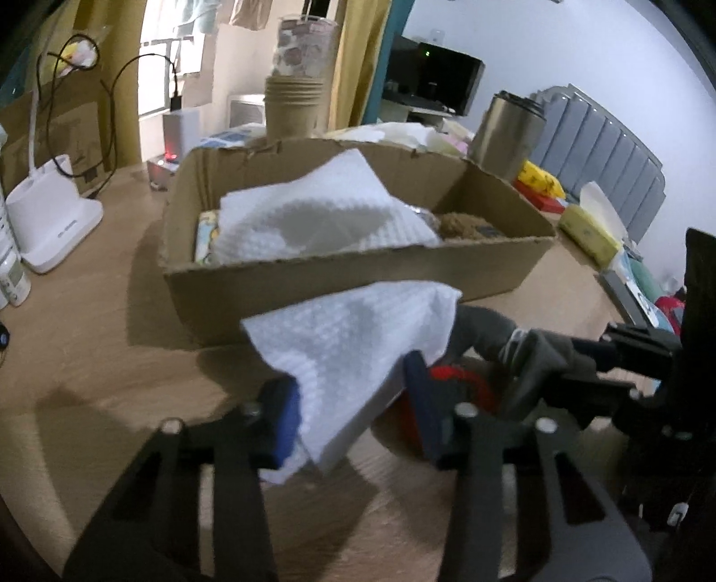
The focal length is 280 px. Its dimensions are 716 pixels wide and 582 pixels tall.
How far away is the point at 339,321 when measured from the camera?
4.30 inches

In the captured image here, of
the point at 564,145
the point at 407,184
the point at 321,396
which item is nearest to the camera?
the point at 321,396

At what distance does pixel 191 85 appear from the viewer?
4.627 ft

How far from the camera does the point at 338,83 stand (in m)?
0.720

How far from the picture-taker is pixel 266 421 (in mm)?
74

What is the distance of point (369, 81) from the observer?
800 millimetres

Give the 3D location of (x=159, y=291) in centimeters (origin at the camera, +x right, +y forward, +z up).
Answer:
(-13.2, 14.9, -0.2)

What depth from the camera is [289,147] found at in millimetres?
178

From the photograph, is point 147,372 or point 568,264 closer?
point 147,372

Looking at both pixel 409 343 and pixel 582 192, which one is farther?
pixel 582 192

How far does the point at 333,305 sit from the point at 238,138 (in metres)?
0.302

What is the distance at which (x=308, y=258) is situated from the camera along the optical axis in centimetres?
9.8

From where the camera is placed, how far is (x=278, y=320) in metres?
0.104

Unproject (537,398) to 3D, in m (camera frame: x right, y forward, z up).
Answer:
(0.083, 0.098, -0.050)

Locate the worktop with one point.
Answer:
(90, 358)

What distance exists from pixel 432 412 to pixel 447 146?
0.411 metres

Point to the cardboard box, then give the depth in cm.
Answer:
[349,278], 11.6 cm

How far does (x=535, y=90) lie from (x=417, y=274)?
223.6 centimetres

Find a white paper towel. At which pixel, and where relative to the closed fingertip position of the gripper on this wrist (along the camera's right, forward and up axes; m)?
(354,340), offset (-0.001, -0.022, 0.014)

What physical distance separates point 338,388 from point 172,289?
0.076m
